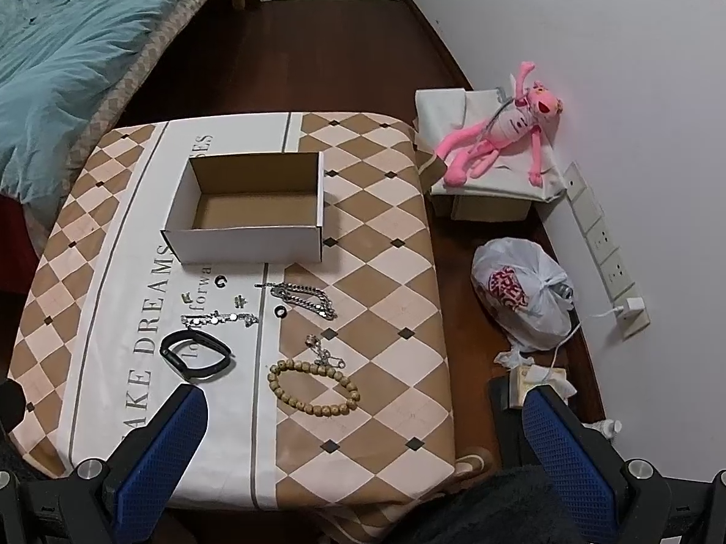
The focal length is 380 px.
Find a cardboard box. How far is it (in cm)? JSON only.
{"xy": [237, 207], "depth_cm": 47.7}
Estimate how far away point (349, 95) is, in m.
1.372
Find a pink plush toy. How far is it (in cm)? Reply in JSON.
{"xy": [532, 108], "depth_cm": 80.5}
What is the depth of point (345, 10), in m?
1.889
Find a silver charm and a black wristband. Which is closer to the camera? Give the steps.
Silver charm: at (301, 296), depth ≈ 42.3 cm
Black wristband: at (189, 334), depth ≈ 37.4 cm
Depths: 37.4 < 42.3
Closer to the camera: black wristband
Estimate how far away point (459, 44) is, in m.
1.376
